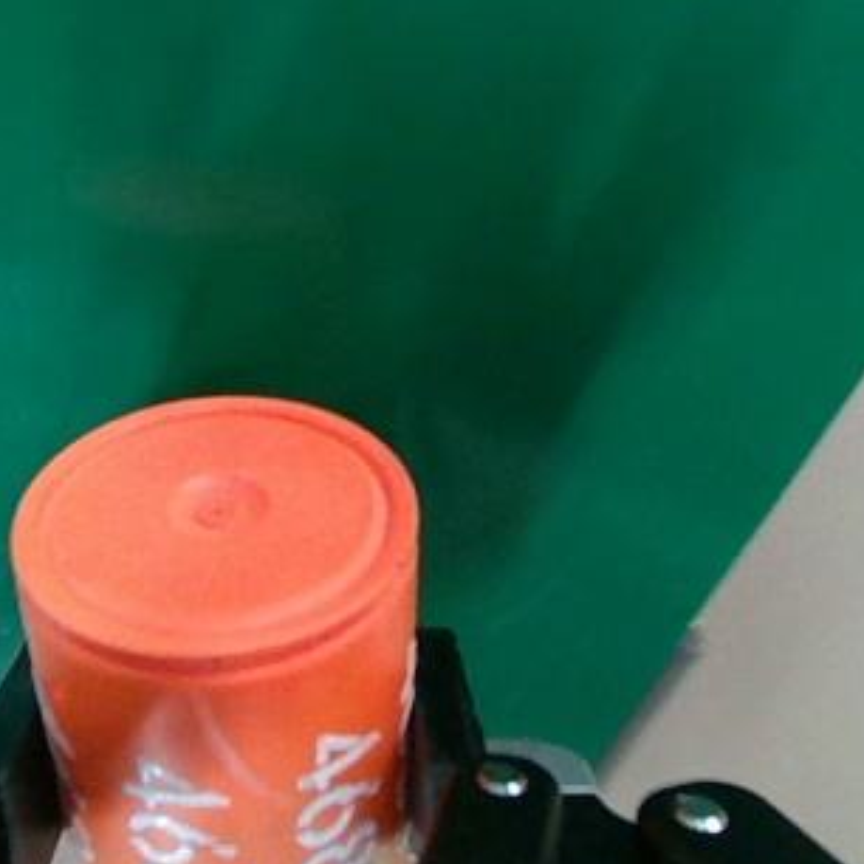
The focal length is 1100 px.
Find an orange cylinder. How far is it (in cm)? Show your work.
Pixel: (218, 546)
Edges: (35, 669), (410, 669)
Span in the image = 410 − 35 = 375 px
Real span ≈ 4.1 cm
Distance = focal length × real span ÷ span in the image = 1100 × 4.1 ÷ 375 = 12.0 cm
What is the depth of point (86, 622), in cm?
10.8
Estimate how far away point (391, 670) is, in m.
0.12
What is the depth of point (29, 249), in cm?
16.2
